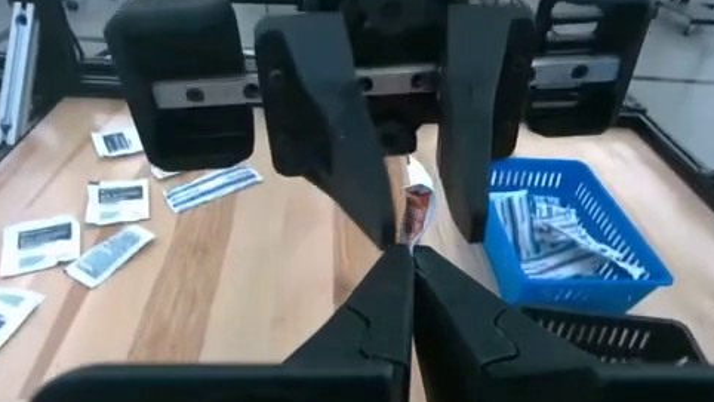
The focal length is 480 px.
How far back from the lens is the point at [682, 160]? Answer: 549 mm
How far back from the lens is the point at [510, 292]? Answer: 348 mm
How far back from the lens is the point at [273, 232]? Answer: 418 mm
